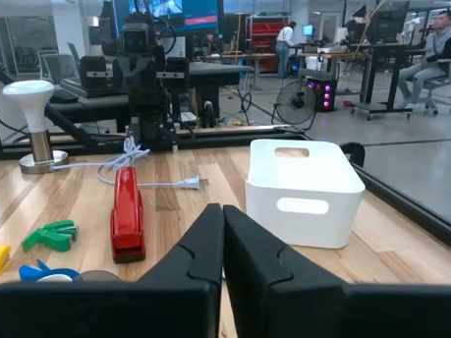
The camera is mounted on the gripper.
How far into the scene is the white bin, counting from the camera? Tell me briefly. The depth of the white bin is 37.7 cm.
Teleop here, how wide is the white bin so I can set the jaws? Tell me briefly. The white bin is roughly 13.1 cm across.
